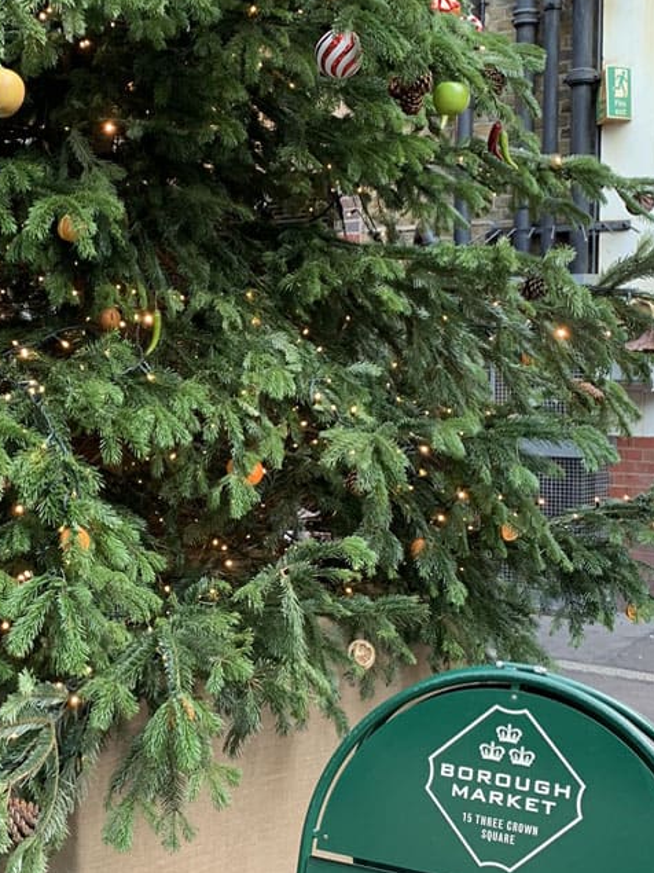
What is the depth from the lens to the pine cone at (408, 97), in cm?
383.9
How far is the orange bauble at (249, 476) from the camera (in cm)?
361.9
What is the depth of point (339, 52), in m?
3.348
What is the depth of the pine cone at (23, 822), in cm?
320.5
